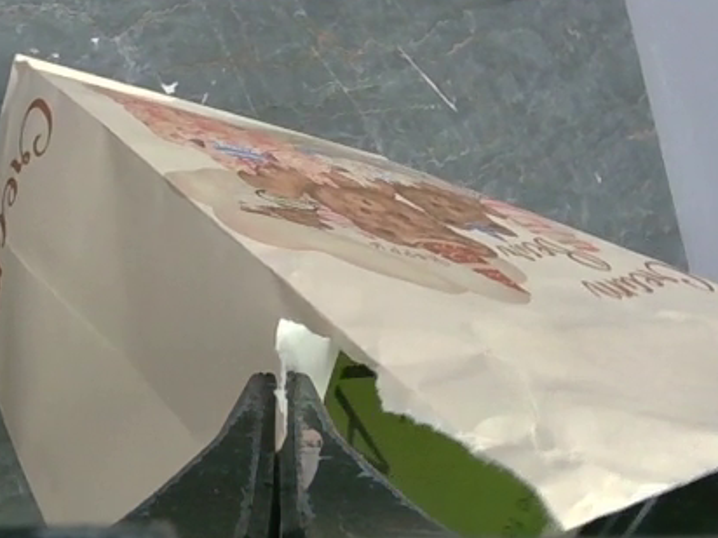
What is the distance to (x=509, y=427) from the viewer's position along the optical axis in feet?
0.415

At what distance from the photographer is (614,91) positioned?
2.596 feet

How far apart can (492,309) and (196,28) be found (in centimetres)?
32.7

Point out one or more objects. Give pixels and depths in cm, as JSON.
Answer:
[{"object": "bag", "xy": [375, 295], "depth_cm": 15.6}]

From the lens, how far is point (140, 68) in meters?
0.401

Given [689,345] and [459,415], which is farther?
[689,345]

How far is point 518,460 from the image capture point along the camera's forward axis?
121 millimetres

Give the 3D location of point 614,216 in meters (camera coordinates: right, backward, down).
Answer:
(0.236, -0.731, -0.048)

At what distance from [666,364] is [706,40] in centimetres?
77.9

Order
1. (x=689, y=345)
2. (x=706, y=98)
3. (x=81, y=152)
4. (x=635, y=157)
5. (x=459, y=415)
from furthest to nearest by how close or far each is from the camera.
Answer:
(x=706, y=98) → (x=635, y=157) → (x=81, y=152) → (x=689, y=345) → (x=459, y=415)

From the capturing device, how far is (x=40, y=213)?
0.792 ft

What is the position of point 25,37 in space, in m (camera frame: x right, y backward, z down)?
(-0.164, -0.359, -0.114)

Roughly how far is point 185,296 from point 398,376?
0.217ft

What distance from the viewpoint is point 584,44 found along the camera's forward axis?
2.523ft

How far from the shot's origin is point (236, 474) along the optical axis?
93mm

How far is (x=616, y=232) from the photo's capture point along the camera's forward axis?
28.68 inches

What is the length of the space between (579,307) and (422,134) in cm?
38.0

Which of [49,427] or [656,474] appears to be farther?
[49,427]
